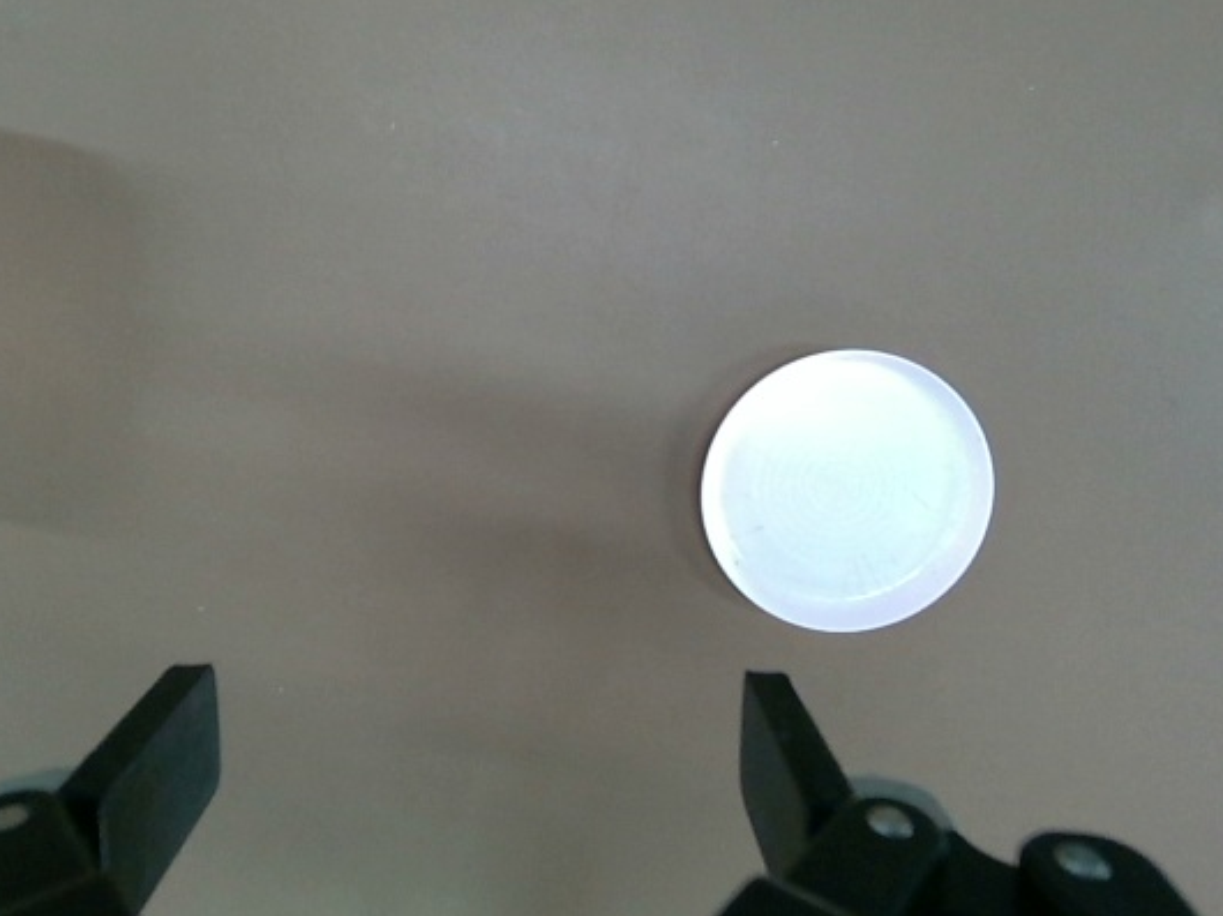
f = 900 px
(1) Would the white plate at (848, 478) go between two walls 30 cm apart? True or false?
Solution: true
